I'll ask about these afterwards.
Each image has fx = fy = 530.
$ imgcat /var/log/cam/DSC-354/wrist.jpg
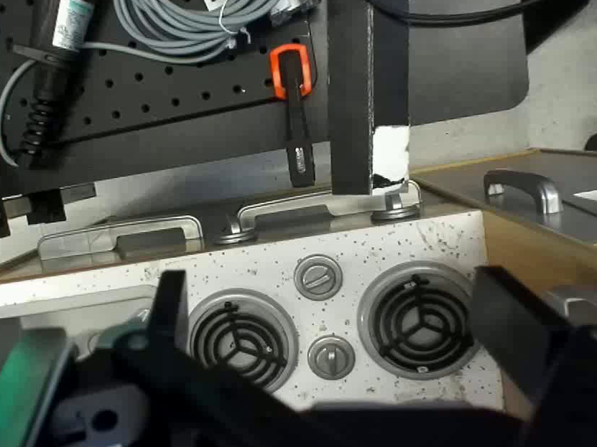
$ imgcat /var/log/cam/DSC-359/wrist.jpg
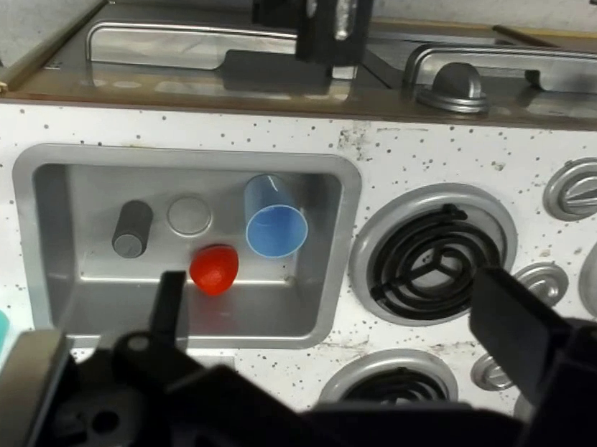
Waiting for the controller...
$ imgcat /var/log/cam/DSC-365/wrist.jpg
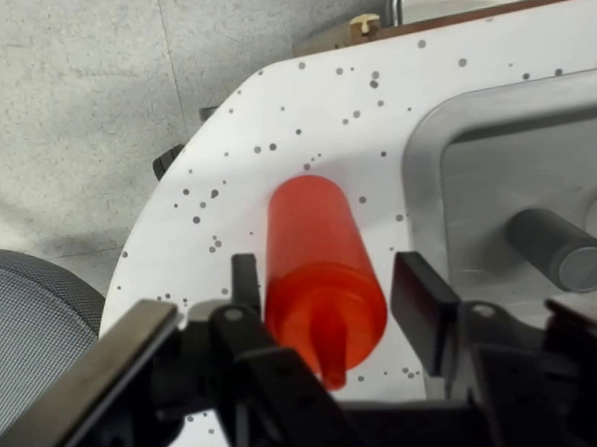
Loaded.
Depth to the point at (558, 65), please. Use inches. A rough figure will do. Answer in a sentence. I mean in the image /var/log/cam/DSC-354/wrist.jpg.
Its depth is about 43 inches.
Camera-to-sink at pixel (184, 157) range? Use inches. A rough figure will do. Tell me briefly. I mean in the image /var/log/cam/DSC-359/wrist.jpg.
Close to 14 inches.
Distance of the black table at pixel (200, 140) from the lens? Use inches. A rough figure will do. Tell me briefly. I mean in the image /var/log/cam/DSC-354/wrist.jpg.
Approximately 17 inches.
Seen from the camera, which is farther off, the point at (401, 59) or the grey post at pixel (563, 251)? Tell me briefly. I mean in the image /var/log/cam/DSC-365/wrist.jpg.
Looks like the grey post at pixel (563, 251).
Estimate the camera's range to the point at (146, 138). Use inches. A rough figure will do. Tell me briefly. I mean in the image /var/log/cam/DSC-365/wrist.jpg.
Close to 30 inches.
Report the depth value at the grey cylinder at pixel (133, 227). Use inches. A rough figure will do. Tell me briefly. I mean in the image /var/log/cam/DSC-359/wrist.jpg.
Approximately 16 inches.
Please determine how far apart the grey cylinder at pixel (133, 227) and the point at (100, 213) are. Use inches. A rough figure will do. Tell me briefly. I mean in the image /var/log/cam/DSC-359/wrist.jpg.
Roughly 2 inches in a straight line.
